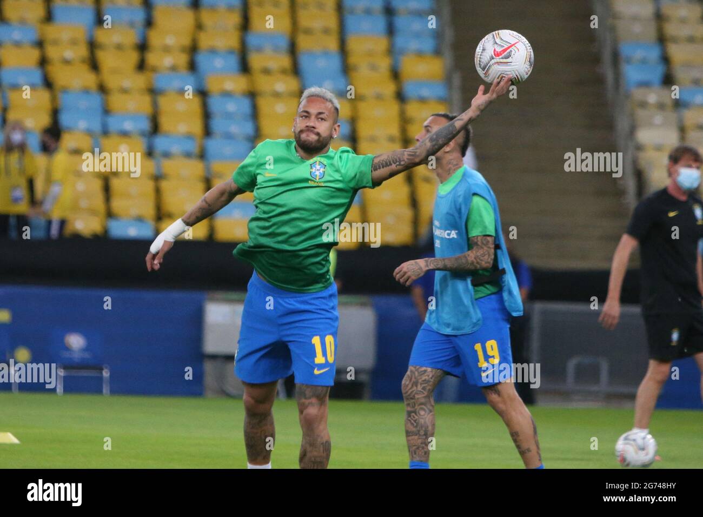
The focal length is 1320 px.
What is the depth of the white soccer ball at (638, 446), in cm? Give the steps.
Endpoints: (615, 448), (657, 448)
Physical span ≈ 30.7 cm
Apparent span = 657 − 615 = 42 px
Depth = focal length × physical span / apparent span = 1320 × 30.7 / 42 = 964.9 cm
